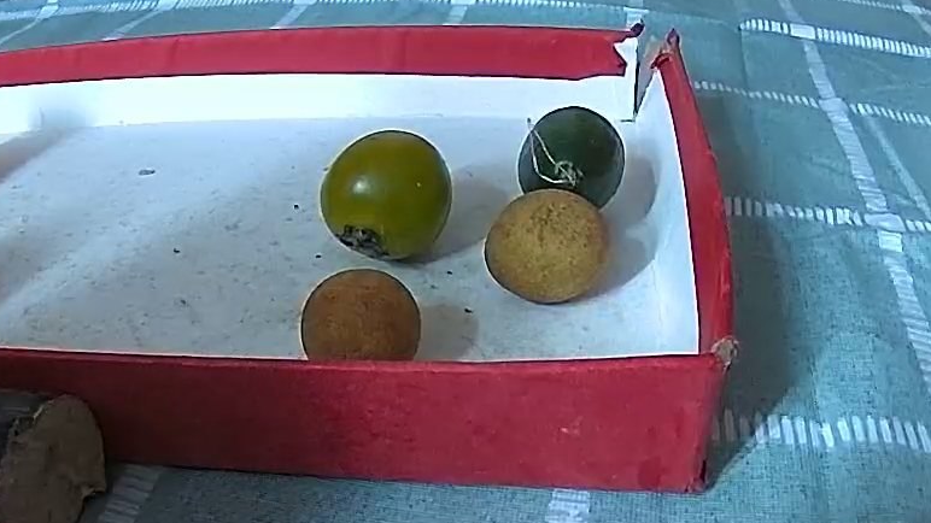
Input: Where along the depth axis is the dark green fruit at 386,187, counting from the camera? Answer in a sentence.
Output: The range from the camera to the dark green fruit at 386,187 is 9.0 inches.
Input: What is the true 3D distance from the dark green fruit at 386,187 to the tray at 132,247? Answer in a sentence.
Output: A straight line from the dark green fruit at 386,187 to the tray at 132,247 would be 3.3 inches long.
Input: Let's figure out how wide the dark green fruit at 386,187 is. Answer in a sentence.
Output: The dark green fruit at 386,187 is roughly 1.3 inches across.
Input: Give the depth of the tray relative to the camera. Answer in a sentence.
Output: Measured from the camera, the tray is 9.9 inches away.
